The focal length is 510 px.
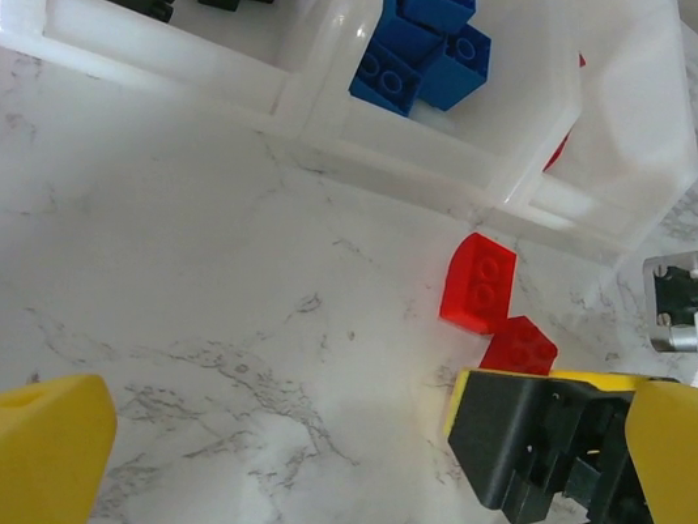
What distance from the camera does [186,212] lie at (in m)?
0.233

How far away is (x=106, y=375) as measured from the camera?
0.672ft

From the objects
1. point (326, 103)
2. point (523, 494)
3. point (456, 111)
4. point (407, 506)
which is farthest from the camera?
point (456, 111)

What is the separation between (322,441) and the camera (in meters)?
0.240

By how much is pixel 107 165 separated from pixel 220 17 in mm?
99

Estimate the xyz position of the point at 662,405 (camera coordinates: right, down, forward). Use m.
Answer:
(0.052, 0.024, 0.083)

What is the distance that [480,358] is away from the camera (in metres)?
0.293

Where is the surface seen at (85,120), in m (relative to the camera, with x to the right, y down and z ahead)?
(-0.114, -0.061, 0.222)

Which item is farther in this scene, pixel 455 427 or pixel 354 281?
pixel 354 281

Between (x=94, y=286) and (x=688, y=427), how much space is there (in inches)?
8.05

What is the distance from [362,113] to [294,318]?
0.102 m

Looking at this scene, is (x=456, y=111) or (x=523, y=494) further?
(x=456, y=111)

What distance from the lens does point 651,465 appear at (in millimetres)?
87

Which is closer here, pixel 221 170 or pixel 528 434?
pixel 528 434

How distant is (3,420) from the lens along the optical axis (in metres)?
0.076

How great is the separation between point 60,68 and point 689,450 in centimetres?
25.5

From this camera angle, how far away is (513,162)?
0.269 metres

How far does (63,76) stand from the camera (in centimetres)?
22.1

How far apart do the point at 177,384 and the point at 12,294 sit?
7.1 centimetres

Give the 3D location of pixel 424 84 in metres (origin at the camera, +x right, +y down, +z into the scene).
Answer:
(0.044, -0.103, 0.292)

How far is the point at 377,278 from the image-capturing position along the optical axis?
0.273 metres

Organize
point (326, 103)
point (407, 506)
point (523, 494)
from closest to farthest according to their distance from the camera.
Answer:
point (523, 494) < point (326, 103) < point (407, 506)

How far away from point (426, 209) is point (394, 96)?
0.223 ft
